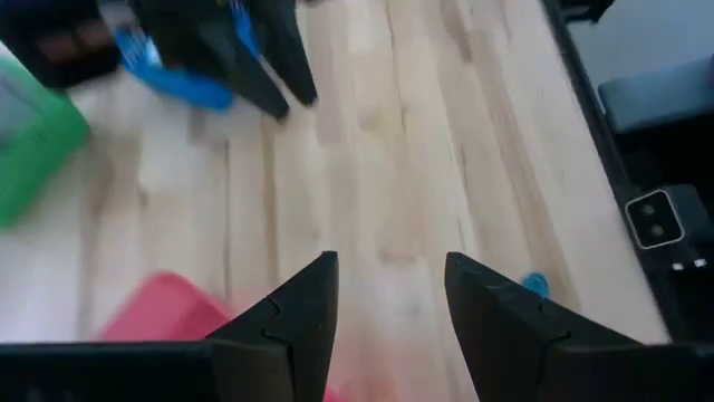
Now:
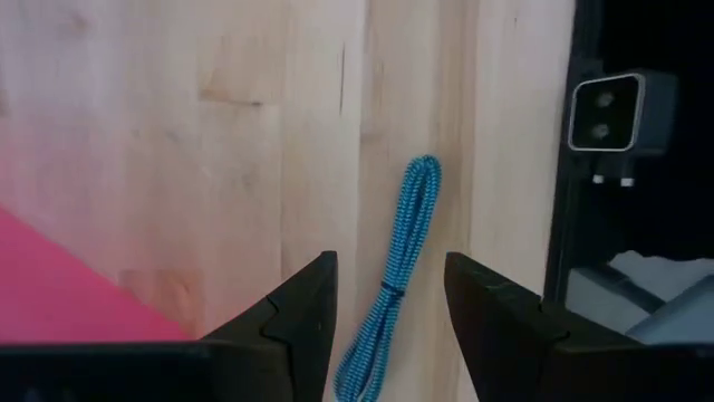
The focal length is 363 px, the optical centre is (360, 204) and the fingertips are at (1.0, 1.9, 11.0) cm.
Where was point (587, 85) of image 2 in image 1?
[632, 203]
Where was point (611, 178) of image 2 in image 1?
[687, 263]
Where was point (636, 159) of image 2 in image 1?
[695, 242]
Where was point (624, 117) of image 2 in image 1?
[668, 218]
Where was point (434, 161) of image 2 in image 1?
[539, 275]
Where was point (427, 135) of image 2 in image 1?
[527, 258]
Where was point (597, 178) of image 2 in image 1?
[676, 265]
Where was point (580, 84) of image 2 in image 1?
[627, 204]
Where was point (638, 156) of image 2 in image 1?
[696, 240]
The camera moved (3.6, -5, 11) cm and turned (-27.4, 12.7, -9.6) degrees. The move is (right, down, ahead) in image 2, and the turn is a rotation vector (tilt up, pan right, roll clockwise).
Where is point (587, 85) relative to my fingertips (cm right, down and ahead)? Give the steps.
Same point in image 1: (632, 203)
Lens distortion: small
Without the rotation = (632, 203) rotated by (27.4, -12.7, 9.6) degrees = (550, 68)
Shift in x = 550 - 587 = -37 px
Pixels from centre = 550 - 360 = 190 px
Depth = (focal length · move right - pixels from centre · move ahead) / shift = (363 · 3.6 - 190 · 11) / (-37) = (1306.8 - 2090) / (-37) = -783.2 / (-37) = 21.2 cm
Right of the camera ≈ 13.5 cm
Down from the camera ≈ -7.0 cm
Offset = (right, down, depth) - fingertips = (13.5, -7.0, 21.2) - (1.0, 1.9, 11.0) = (12.5, -8.9, 10.2) cm
Between the fingers? no
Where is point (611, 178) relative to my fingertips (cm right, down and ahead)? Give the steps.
Same point in image 1: (687, 263)
Lens distortion: small
Without the rotation = (687, 263) rotated by (27.4, -12.7, 9.6) degrees = (567, 131)
Shift in y = 131 - 178 = -47 px
Pixels from centre = 131 - 204 = -73 px
Depth = (focal length · move down - pixels from centre · move ahead) / shift = (363 · (-5) - (-73) · 11) / (-47) = (-1815 - (-803)) / (-47) = -1012 / (-47) = 21.5 cm
Right of the camera ≈ 15.2 cm
Down from the camera ≈ -1.6 cm
Offset = (right, down, depth) - fingertips = (15.2, -1.6, 21.5) - (1.0, 1.9, 11.0) = (14.2, -3.5, 10.5) cm
Between the fingers? no
